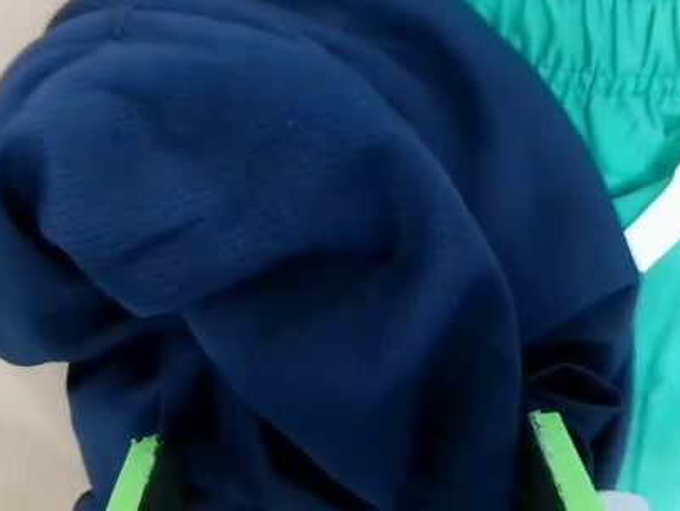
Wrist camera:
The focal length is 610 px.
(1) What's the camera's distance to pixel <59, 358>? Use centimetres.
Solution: I'd estimate 13.1 centimetres.
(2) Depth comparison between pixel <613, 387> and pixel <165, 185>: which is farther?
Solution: Pixel <613, 387> sits farther back.
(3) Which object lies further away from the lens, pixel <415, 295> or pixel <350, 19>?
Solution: It's pixel <350, 19>.
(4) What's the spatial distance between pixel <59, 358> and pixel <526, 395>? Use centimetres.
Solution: Somewhere around 11.1 centimetres.
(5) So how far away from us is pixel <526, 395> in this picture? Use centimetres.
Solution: Roughly 13.9 centimetres.
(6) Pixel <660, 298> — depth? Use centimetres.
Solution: Close to 17.1 centimetres.
